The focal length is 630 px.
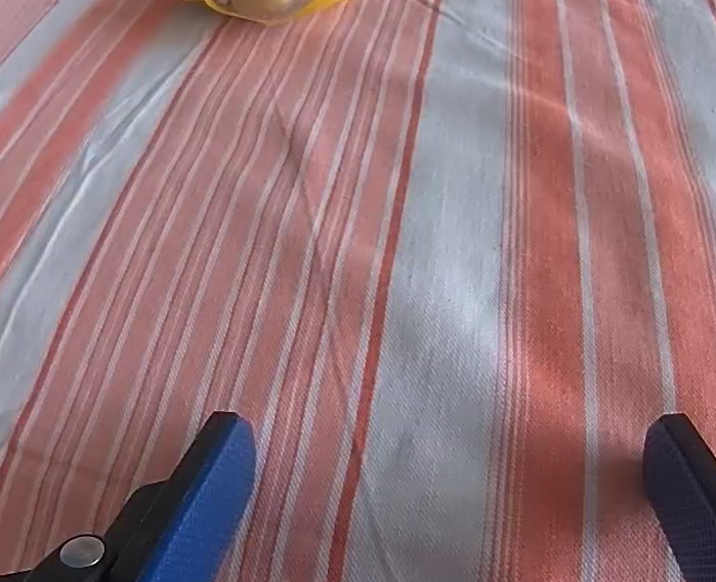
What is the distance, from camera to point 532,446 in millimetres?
107

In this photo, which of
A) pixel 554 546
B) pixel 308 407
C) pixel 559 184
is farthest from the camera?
pixel 559 184

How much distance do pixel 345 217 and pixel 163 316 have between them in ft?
0.151

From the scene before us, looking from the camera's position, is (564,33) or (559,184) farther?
(564,33)

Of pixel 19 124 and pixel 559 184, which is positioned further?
pixel 19 124

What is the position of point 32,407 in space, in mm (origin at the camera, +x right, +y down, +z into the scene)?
(-72, 26, 126)

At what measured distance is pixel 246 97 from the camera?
0.178 m

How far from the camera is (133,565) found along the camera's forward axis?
0.074m

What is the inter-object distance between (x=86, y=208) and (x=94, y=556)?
10.8 centimetres

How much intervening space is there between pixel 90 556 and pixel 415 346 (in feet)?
0.233

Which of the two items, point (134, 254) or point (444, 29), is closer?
point (134, 254)

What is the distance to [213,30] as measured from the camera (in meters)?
0.203

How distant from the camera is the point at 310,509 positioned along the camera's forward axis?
105 millimetres

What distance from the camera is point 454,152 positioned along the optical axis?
15.2 cm

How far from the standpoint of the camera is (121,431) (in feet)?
0.394

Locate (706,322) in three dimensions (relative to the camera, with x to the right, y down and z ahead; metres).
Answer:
(0.069, 0.007, 0.115)

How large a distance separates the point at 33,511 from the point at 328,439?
0.210 ft

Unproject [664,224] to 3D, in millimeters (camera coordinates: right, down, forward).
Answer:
(68, -14, 131)

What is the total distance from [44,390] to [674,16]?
21.5 cm

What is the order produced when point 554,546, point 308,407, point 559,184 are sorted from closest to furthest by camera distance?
point 554,546 → point 308,407 → point 559,184

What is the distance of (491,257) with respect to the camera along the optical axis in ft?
0.431

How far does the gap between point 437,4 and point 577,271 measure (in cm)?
11.6

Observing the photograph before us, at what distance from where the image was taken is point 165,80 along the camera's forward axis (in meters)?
0.190
